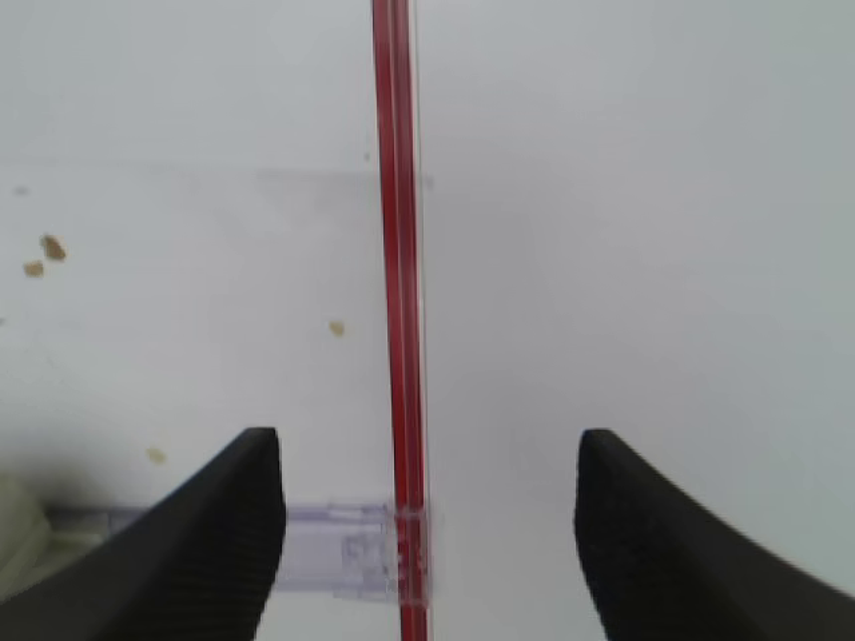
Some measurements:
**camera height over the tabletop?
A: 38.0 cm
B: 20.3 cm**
B

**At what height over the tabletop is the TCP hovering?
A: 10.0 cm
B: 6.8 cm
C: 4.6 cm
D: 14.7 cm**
A

